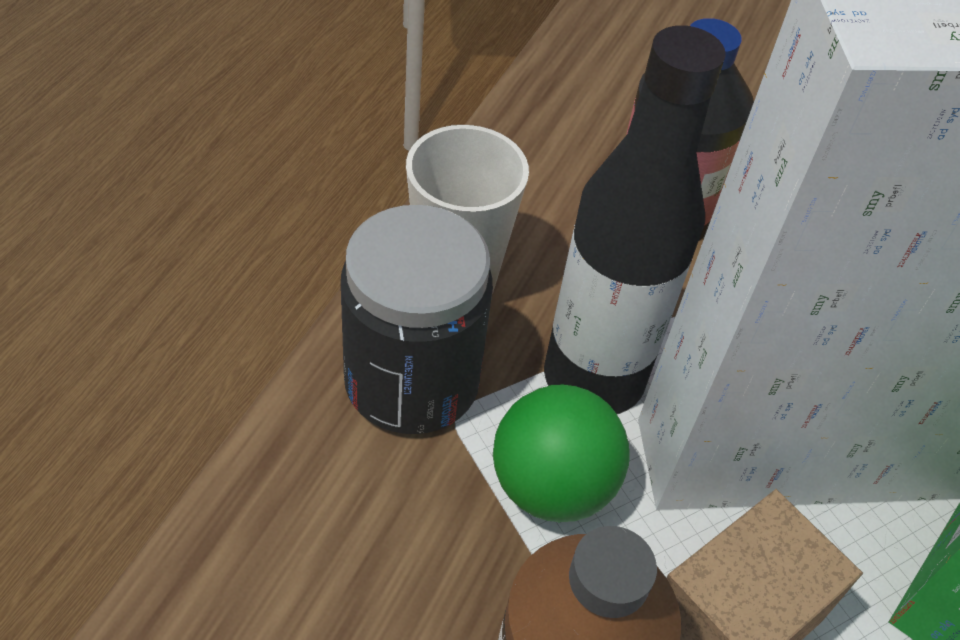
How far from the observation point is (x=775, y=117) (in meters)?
0.39

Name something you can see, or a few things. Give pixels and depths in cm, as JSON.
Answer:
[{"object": "jar", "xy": [414, 317], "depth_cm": 49.7}, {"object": "box", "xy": [762, 578], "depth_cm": 47.9}]

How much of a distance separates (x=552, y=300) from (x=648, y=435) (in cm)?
11.4

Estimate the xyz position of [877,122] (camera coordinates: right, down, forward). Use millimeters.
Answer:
(132, -65, 352)

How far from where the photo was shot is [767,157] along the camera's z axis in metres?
0.40

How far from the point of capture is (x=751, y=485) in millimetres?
549

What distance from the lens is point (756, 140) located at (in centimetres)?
41.3

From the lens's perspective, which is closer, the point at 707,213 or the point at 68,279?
the point at 707,213

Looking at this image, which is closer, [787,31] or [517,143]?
[787,31]

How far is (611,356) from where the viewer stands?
0.55m

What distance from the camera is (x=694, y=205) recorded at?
48.5 centimetres

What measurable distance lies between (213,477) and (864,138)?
1.193 feet

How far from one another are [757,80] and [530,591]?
0.52 m

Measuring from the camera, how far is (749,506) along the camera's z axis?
0.57 metres

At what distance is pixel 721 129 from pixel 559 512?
242 millimetres

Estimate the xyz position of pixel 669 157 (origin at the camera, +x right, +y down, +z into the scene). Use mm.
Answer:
(82, -70, 460)

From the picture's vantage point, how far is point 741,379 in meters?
0.47

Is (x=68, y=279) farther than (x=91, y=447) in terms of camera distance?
Yes
